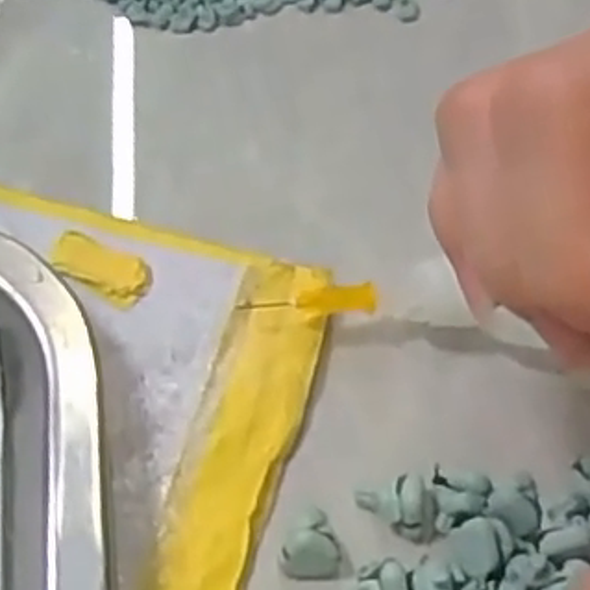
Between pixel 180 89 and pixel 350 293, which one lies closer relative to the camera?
pixel 350 293

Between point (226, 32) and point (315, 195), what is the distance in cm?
5.8

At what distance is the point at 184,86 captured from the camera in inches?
11.30

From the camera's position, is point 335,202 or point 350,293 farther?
point 335,202

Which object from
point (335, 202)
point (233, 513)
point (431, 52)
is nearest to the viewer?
point (233, 513)

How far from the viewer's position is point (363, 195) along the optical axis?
275 mm

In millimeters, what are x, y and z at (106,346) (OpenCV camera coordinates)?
(-43, 12, 239)

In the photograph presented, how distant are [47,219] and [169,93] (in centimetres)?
5.3

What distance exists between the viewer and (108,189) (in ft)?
0.875

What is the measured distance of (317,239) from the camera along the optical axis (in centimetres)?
26.5

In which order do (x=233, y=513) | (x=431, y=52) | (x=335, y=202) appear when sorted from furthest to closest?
(x=431, y=52), (x=335, y=202), (x=233, y=513)

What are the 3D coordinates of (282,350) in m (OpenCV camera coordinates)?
(-0.003, 0.012, 0.244)

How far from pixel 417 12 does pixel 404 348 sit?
4.19 inches

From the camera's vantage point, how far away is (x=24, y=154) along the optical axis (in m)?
0.269

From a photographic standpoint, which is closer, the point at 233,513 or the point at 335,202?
the point at 233,513

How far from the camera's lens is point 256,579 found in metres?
0.220

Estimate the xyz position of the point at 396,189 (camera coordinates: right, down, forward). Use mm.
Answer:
(25, -27, 275)

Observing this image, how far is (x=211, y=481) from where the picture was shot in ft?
0.746

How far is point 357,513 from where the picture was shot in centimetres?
23.1

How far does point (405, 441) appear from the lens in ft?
0.794

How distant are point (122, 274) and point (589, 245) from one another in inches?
4.98

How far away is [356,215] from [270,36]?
6.4cm
